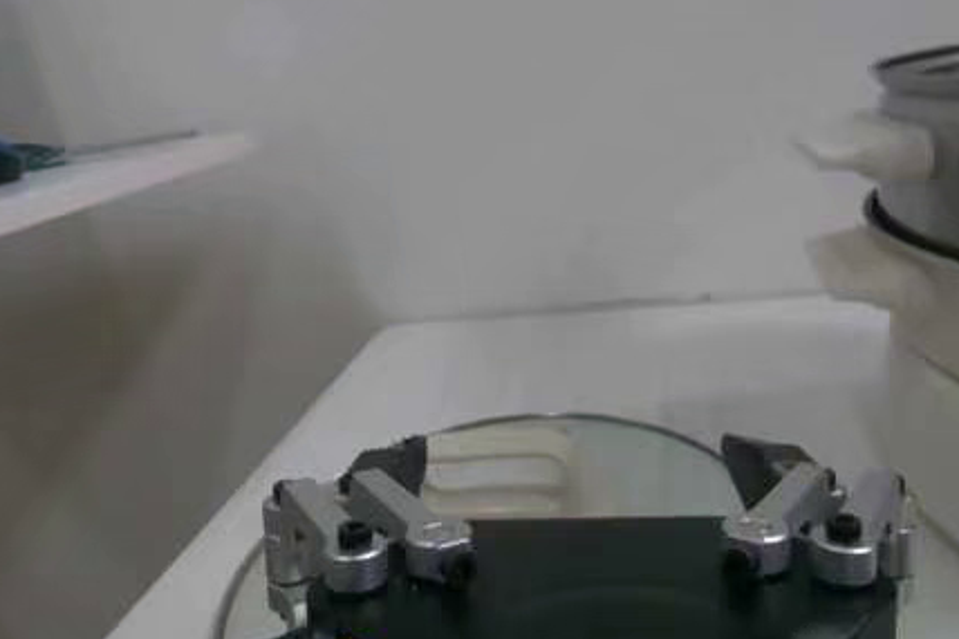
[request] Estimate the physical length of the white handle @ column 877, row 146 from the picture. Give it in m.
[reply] That's around 0.051 m.
